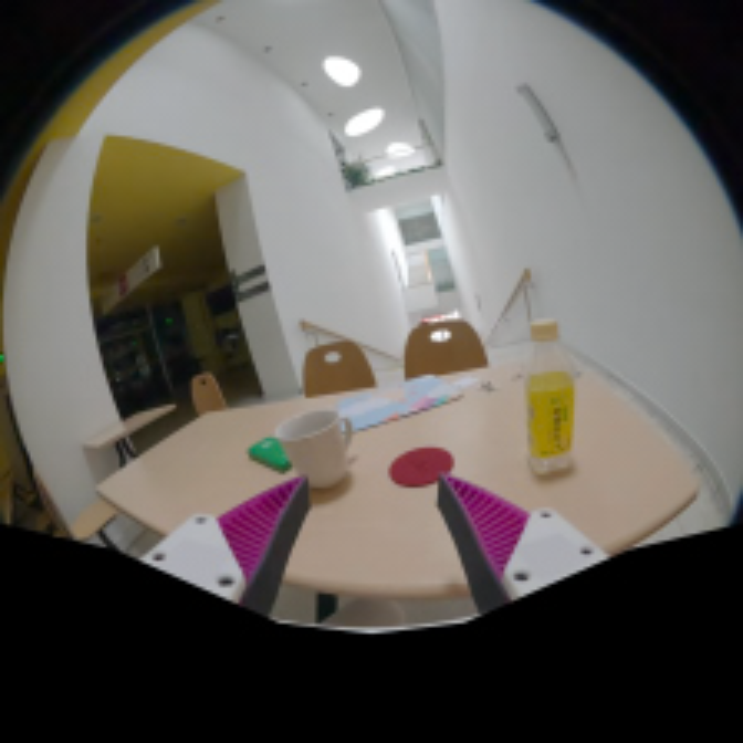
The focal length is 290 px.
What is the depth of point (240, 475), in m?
0.47
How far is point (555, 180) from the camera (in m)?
1.66
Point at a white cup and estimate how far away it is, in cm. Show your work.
Pixel: (316, 446)
Endpoints: (283, 449), (346, 449)
Apparent span = 346 - 283 = 63 px
Physical span ≈ 8.4 cm
Distance from the camera = focal length * physical span / apparent span = 290 * 8.4 / 63 = 38.7 cm
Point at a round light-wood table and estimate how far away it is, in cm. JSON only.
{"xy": [492, 469], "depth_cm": 32.6}
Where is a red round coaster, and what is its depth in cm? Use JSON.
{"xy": [422, 469], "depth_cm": 37.1}
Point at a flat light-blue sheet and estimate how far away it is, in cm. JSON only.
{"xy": [399, 412], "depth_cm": 57.8}
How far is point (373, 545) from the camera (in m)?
0.26
